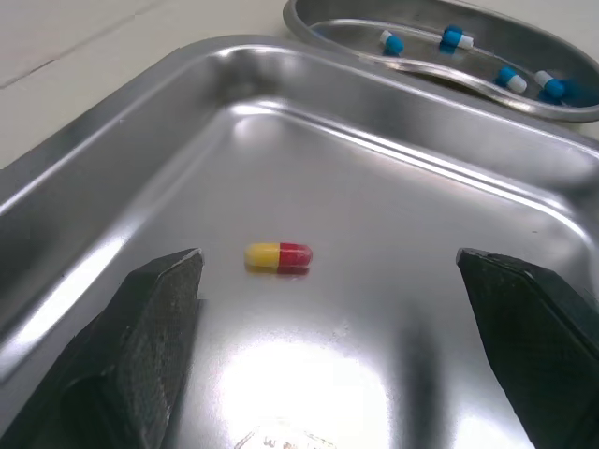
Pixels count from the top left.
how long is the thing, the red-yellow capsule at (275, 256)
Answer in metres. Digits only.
0.021
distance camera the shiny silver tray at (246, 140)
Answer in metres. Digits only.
0.158
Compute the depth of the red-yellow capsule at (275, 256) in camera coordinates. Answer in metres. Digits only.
0.114
